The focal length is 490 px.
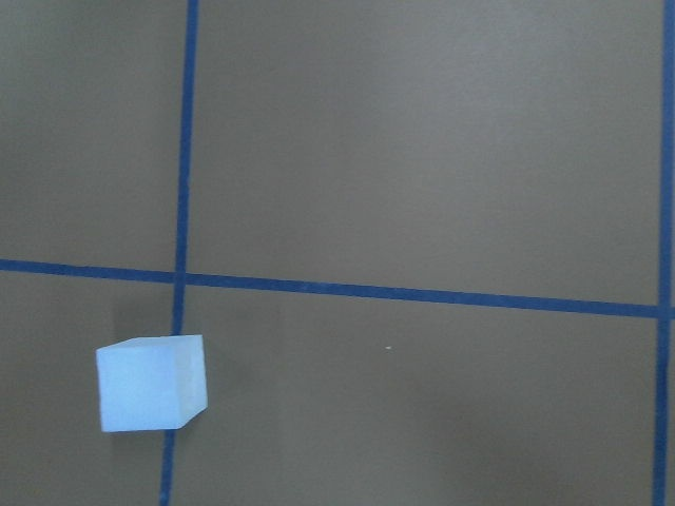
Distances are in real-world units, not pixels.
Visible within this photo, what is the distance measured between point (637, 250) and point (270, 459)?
13.57 inches

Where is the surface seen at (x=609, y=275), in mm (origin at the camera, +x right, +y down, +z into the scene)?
(218, 20, 390)

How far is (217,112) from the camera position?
0.424 meters

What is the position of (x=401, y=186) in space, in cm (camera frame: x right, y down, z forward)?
(5.3, -5.5, 40.7)

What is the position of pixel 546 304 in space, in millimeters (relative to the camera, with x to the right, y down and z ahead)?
(169, 43, 393)

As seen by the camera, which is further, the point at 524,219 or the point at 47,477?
the point at 47,477

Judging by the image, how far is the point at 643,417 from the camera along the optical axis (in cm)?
38.3

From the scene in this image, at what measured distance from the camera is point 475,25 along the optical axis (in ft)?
1.336

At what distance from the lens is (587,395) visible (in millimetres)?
387

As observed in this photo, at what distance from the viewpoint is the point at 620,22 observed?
15.62 inches

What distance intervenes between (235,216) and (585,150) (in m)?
0.295

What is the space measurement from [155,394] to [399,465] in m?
0.201

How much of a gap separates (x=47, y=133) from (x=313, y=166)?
244mm

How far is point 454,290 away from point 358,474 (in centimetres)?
17.1

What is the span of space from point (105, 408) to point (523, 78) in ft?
1.368

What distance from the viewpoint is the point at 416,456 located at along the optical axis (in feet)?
1.303

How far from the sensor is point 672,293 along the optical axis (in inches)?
15.15

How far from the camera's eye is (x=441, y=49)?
16.11 inches

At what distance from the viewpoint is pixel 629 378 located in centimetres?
38.5

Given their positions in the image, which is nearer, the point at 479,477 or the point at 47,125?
the point at 479,477

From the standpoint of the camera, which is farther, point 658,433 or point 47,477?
point 47,477
